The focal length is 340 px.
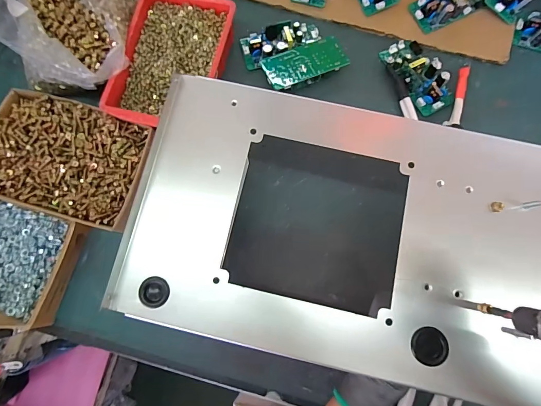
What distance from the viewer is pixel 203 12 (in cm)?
45.4

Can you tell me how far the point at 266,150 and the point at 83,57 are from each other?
26.6 centimetres

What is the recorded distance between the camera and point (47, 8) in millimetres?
426

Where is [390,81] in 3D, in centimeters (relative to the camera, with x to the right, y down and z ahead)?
(17.3, -17.6, 48.4)

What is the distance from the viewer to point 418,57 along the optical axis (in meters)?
0.491

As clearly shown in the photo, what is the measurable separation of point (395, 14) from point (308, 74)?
0.180 meters

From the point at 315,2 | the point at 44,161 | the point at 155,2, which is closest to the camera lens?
the point at 44,161

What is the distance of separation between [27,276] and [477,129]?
63.9 cm

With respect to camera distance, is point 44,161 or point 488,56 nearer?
point 44,161

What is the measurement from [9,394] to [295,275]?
753 mm

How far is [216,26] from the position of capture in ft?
1.475

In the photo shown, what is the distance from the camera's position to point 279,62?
18.24 inches

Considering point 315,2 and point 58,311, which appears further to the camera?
point 315,2

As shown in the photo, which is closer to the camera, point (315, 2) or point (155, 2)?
point (155, 2)

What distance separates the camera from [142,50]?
452 mm

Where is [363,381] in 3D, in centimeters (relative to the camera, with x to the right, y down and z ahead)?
(8.0, 15.4, 30.4)

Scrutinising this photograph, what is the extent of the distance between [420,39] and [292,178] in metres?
0.289

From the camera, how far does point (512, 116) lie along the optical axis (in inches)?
19.20

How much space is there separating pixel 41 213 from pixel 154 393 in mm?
937

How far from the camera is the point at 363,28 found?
50.7 cm

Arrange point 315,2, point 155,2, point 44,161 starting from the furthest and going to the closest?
point 315,2, point 155,2, point 44,161

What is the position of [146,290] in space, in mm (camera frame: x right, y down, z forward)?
(-108, 75, 294)

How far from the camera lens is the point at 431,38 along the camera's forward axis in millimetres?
503
